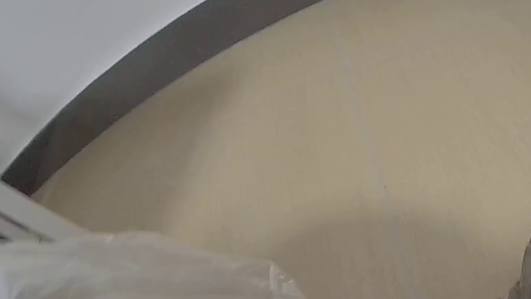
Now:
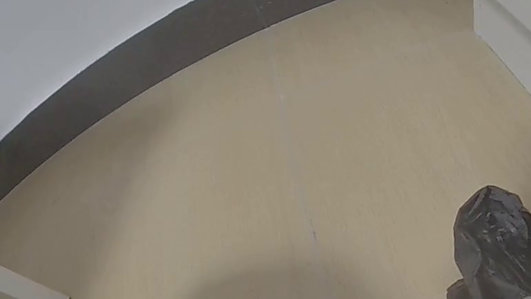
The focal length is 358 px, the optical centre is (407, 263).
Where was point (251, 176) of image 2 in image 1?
[319, 135]
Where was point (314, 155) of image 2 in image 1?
[382, 114]
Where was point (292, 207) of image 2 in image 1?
[362, 163]
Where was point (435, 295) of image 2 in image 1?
[511, 237]
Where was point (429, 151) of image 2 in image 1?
[495, 110]
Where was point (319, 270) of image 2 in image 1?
[391, 221]
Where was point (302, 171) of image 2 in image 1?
[371, 130]
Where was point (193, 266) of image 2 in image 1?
[263, 220]
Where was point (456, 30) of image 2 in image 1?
out of view
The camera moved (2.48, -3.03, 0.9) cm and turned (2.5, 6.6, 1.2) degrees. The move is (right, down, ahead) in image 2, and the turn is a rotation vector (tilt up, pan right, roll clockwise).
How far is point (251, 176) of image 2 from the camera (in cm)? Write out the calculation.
In image 1: (319, 135)
Lens distortion: too large to triangulate
Depth ≈ 36.8 cm
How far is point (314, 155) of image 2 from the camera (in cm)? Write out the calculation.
In image 1: (382, 114)
Lens distortion: too large to triangulate
Depth ≈ 36.5 cm
